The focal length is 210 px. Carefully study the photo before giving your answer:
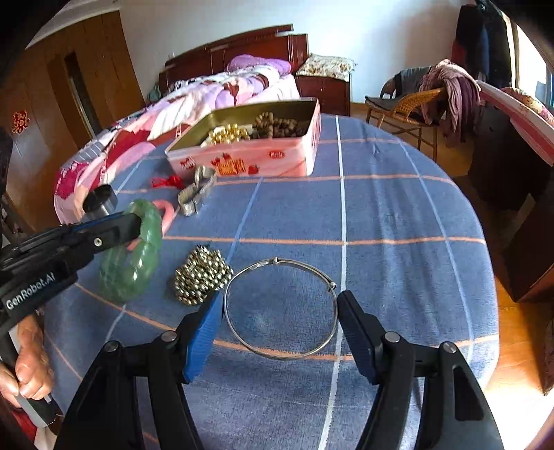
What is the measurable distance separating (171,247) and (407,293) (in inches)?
8.19

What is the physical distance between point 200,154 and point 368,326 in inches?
9.88

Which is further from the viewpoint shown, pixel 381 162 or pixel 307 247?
pixel 381 162

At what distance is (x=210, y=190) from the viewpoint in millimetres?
238

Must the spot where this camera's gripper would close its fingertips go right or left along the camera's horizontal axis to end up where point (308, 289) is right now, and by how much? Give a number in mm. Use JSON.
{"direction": "right", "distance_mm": 19}

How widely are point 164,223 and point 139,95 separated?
3780 millimetres

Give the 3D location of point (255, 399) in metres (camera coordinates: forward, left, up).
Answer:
(0.097, 0.014, -0.094)

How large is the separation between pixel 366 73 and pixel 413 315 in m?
2.47

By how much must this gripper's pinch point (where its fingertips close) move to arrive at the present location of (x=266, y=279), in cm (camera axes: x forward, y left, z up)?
(2.7, 1.1, 0.6)

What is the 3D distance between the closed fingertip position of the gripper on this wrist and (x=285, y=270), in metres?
0.03

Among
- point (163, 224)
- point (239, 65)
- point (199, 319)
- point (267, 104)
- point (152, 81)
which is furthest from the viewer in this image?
point (152, 81)

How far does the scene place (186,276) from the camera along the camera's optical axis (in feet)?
0.50

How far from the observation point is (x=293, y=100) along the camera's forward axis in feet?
0.94

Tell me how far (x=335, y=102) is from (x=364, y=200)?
2023 mm

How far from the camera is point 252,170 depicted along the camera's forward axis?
240mm

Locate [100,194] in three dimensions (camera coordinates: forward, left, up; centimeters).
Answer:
(26.3, 30.9, 7.6)

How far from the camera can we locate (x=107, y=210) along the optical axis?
252 mm

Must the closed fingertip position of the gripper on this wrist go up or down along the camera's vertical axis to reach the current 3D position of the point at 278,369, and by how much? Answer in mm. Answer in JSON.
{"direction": "down", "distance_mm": 42}

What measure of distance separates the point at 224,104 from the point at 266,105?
27.82 inches

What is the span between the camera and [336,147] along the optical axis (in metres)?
0.26

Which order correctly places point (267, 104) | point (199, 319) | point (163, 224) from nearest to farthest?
point (199, 319) → point (163, 224) → point (267, 104)

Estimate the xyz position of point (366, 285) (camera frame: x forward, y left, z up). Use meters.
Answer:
(0.136, -0.060, -0.032)

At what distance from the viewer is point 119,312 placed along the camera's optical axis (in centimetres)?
14.8

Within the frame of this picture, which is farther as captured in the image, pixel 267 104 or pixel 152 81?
pixel 152 81

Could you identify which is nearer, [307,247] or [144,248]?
[144,248]

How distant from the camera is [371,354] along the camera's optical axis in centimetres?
6.5

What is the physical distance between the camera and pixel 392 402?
0.04 metres
